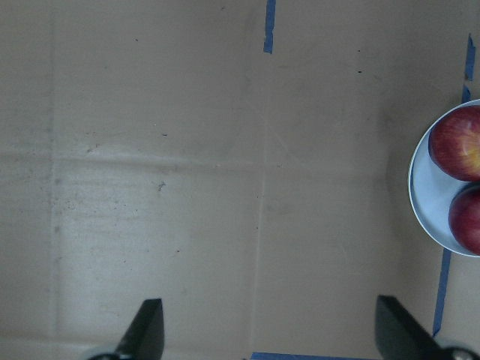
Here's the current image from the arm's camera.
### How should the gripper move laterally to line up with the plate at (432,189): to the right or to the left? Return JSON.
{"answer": "right"}

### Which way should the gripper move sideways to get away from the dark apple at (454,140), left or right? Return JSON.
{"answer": "left"}

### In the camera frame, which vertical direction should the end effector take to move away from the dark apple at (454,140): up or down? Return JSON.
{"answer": "down"}

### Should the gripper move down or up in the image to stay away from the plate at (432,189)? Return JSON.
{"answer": "down"}

